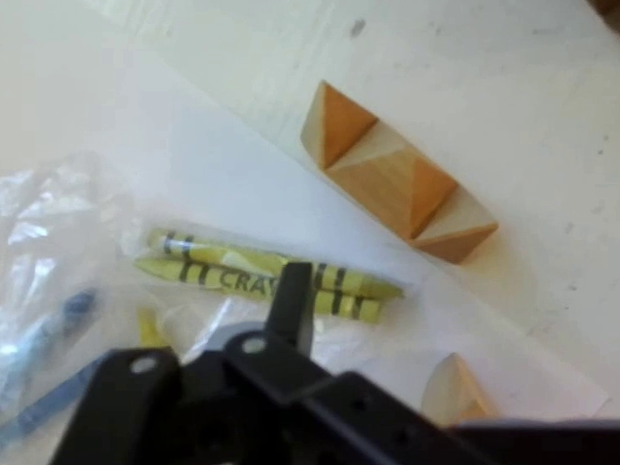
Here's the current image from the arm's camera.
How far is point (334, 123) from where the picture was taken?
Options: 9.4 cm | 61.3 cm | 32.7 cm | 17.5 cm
17.5 cm

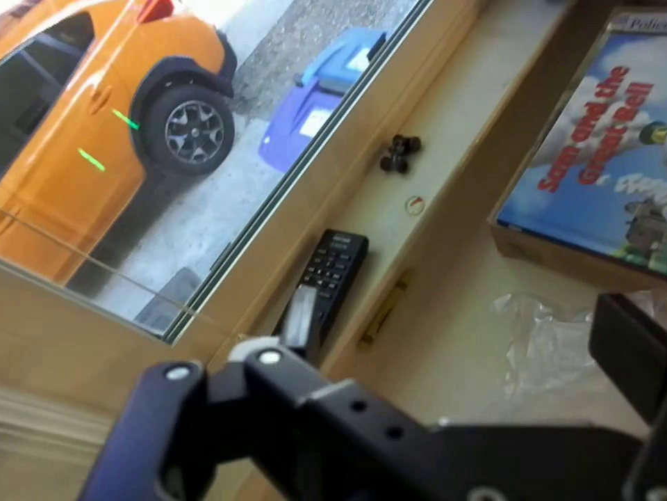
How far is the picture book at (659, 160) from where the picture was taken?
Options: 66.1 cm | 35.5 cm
35.5 cm

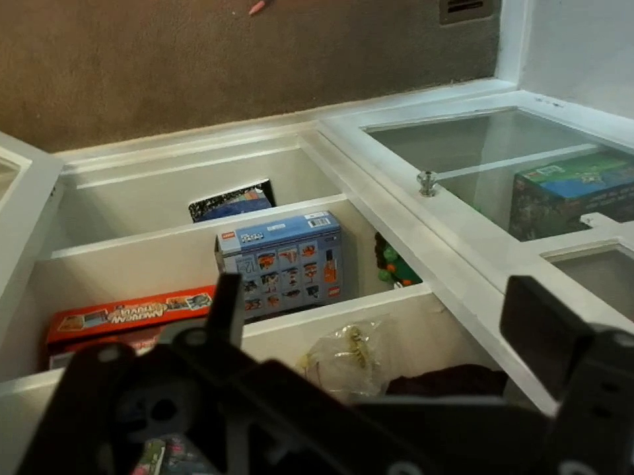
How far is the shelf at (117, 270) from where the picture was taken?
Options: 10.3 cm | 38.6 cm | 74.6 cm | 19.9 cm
74.6 cm

